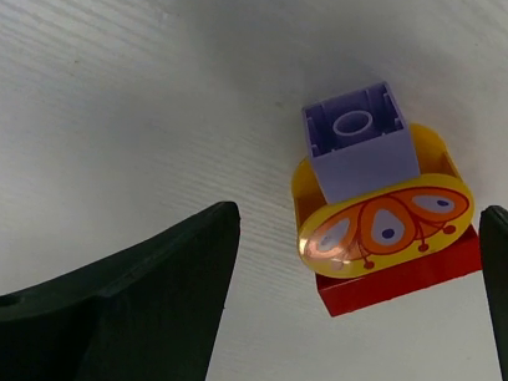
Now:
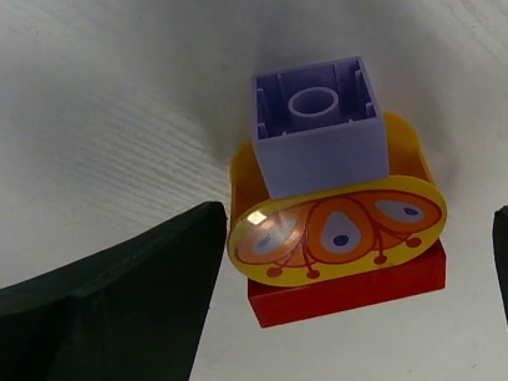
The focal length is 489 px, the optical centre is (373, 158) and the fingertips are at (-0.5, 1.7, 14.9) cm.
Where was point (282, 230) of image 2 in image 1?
[339, 230]
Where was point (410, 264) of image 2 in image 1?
[448, 249]
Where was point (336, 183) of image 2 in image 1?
[378, 186]
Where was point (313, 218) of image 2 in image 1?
[363, 216]
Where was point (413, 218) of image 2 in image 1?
[446, 209]
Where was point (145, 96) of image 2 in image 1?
[219, 134]
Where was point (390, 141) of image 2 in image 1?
[418, 146]
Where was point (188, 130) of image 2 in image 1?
[255, 158]
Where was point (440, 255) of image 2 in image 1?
[473, 239]
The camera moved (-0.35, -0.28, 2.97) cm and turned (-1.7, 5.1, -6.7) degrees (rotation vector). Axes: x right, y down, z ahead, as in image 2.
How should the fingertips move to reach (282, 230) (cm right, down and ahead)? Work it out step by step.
Match in image 1: (339, 230)
Lens distortion: small
Corrected for the turn = (339, 230) rotated by (1.7, -5.1, 6.7) degrees = (288, 209)
Disparity in y = 209 - 230 = -21 px
Pixels from centre = 209 - 158 = 51 px
Depth = (focal length × move down - pixels from centre × move ahead) / disparity = (489 × (-0.28) - 51 × 2.97) / (-21) = (-136.92 - 151.47) / (-21) = -288.39 / (-21) = 13.7 cm
Right of the camera = (x - centre x) × depth / focal length = (282 - 373) × 13.7 / 489 = -2.5 cm
Down from the camera = (y - centre y) × depth / focal length = (230 - 158) × 13.7 / 489 = 2.0 cm
Offset = (right, down, depth) - fingertips = (-2.5, 2.0, 13.7) - (-0.5, 1.7, 14.9) = (-2.0, 0.3, -1.2) cm
Between the fingers? maybe
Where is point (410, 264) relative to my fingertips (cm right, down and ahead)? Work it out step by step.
Match in image 1: (448, 249)
Lens distortion: small
Corrected for the turn = (448, 249) rotated by (1.7, -5.1, 6.7) degrees = (394, 239)
Disparity in y = 239 - 264 = -25 px
Pixels from centre = 239 - 158 = 81 px
Depth = (focal length × move down - pixels from centre × move ahead) / disparity = (489 × (-0.28) - 81 × 2.97) / (-25) = (-136.92 - 240.57) / (-25) = -377.49 / (-25) = 15.1 cm
Right of the camera = (x - centre x) × depth / focal length = (410 - 373) × 15.1 / 489 = 1.1 cm
Down from the camera = (y - centre y) × depth / focal length = (264 - 158) × 15.1 / 489 = 3.3 cm
Offset = (right, down, depth) - fingertips = (1.1, 3.3, 15.1) - (-0.5, 1.7, 14.9) = (1.6, 1.6, 0.2) cm
Between the fingers? maybe
